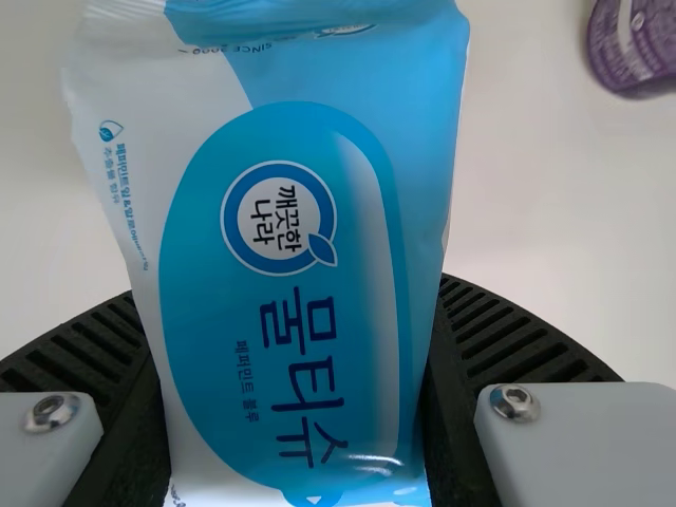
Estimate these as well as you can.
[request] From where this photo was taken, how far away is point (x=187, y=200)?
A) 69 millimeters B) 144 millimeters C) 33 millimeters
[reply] A
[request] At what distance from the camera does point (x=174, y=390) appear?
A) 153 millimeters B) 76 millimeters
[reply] B
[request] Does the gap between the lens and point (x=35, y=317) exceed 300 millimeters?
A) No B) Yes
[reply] A
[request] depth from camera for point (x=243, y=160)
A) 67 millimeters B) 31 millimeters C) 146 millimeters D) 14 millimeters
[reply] A
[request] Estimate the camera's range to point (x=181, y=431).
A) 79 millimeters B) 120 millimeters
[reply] A
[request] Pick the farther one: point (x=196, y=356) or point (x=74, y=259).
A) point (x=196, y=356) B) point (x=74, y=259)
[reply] B
